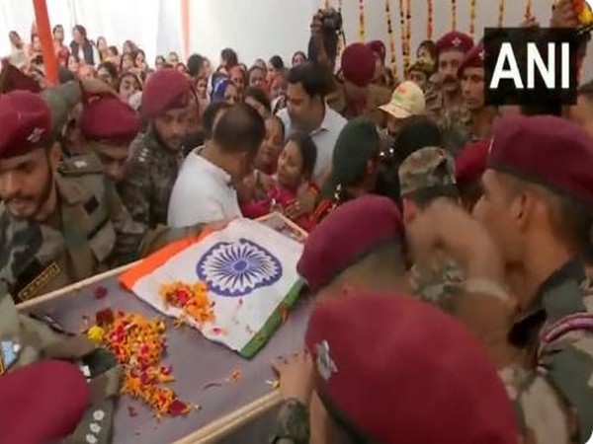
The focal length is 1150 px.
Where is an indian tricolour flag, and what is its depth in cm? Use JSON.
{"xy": [230, 280], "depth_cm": 381.7}
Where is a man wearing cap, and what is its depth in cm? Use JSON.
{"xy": [414, 200], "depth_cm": 367.3}
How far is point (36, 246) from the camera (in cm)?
390.4
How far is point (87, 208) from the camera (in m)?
4.066
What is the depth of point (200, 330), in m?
3.653
